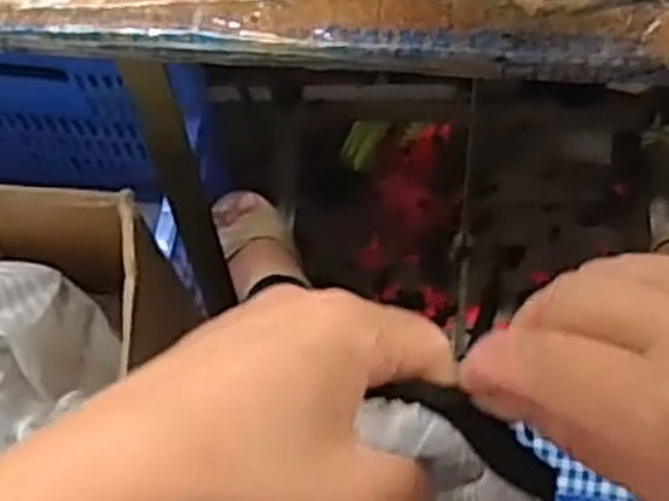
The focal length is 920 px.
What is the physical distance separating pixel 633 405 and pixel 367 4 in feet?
0.757

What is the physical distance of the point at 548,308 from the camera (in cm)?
24.7

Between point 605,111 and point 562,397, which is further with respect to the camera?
point 605,111

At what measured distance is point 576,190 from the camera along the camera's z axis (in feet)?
3.856

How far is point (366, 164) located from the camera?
3.959 ft

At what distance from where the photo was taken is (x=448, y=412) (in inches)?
10.51

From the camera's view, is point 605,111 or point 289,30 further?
point 605,111

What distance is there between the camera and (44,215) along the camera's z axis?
57.4 centimetres

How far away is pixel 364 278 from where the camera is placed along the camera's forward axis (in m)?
1.187

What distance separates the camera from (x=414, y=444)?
0.266m

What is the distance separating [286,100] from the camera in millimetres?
1060

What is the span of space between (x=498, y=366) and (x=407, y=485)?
0.041 metres

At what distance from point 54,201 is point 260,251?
348 mm

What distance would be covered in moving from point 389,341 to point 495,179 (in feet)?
3.196

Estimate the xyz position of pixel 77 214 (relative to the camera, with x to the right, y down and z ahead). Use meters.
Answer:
(-0.148, -0.023, 0.571)

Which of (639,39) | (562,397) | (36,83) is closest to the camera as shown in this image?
(562,397)

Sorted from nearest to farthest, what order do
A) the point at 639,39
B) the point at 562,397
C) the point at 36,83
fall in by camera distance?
the point at 562,397
the point at 639,39
the point at 36,83

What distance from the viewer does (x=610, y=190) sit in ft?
3.770

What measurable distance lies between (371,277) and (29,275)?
0.648 m

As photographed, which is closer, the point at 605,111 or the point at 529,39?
the point at 529,39

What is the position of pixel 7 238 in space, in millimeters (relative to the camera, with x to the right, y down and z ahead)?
(-193, -9, 590)

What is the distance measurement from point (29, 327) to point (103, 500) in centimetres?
34.3

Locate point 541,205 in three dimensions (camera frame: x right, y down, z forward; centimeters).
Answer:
(28.1, -6.0, 121.3)
